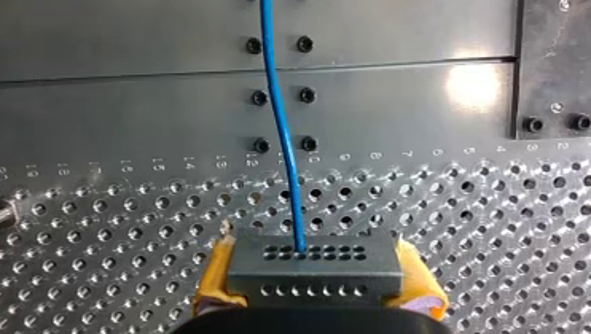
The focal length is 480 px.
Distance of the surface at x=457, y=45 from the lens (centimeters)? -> Roughly 29 cm from the viewpoint.
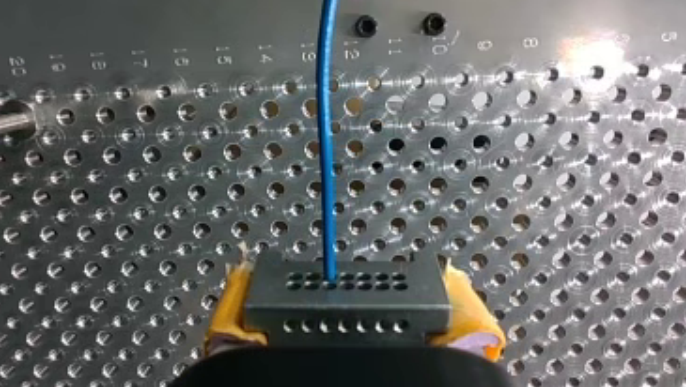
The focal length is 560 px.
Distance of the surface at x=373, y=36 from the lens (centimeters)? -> Roughly 26 cm from the viewpoint.
